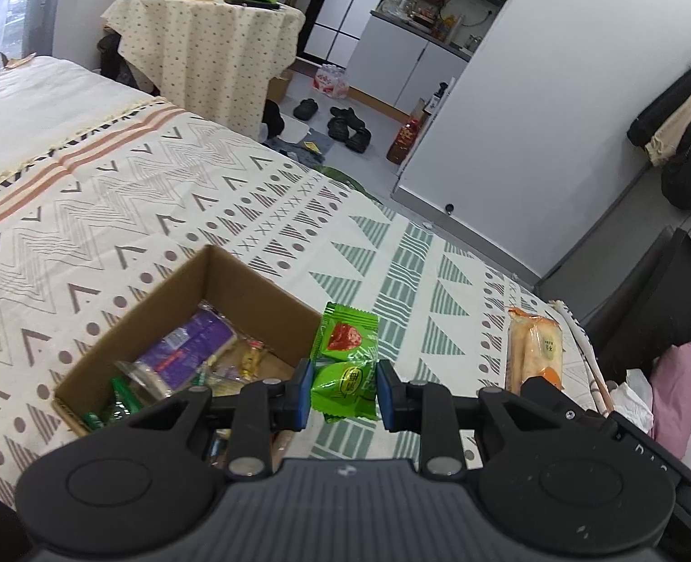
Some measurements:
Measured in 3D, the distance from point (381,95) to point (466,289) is 89 inches.
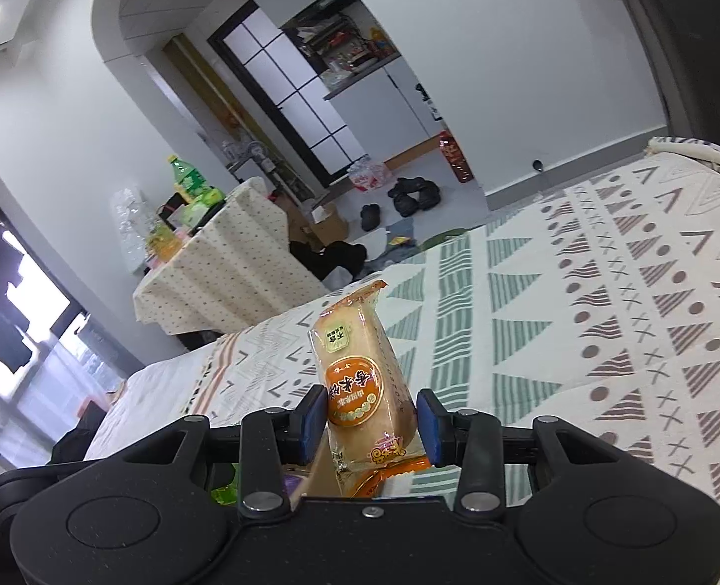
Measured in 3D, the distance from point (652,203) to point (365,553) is 19 inches.
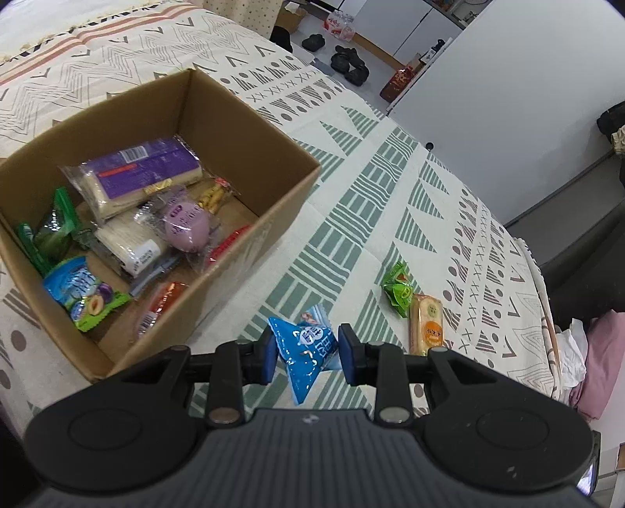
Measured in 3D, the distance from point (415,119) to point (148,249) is 58 inches.
